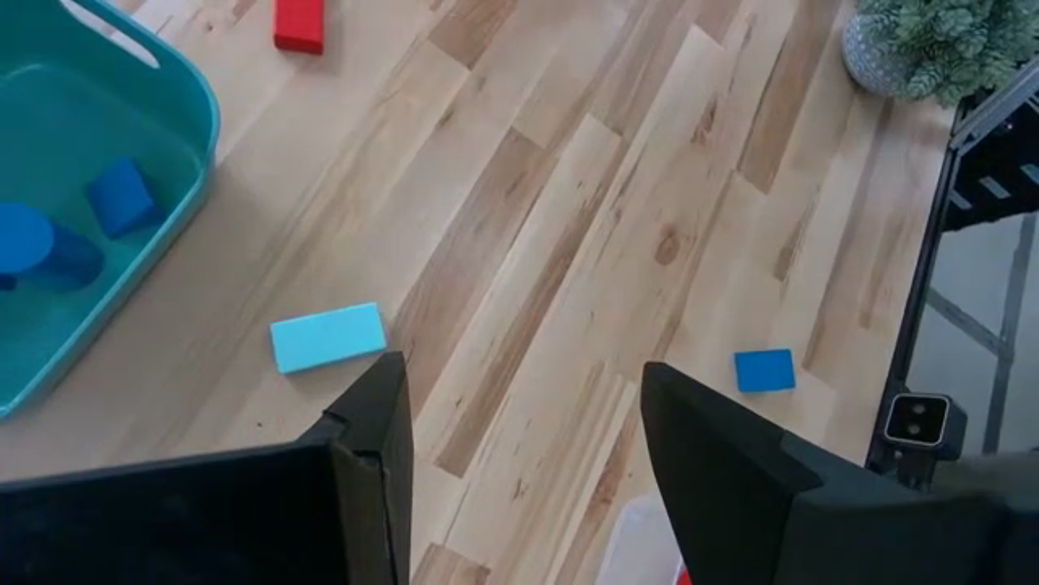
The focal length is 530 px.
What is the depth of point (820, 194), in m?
0.486
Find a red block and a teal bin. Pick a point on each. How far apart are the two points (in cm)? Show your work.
Red block: at (309, 26), depth ≈ 33.0 cm
Teal bin: at (106, 103), depth ≈ 29.4 cm
Difference in the image plane ≈ 11.7 cm
Depth difference = 33.0 - 29.4 = 3.6 cm
Straight-line distance = sqrt(difference in the image plane^2 + depth difference^2) = sqrt(11.7^2 + 3.6^2) = 12.2 cm
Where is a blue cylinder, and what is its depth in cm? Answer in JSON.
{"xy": [52, 259], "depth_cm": 23.2}
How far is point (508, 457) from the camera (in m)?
0.347
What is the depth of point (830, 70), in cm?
51.9
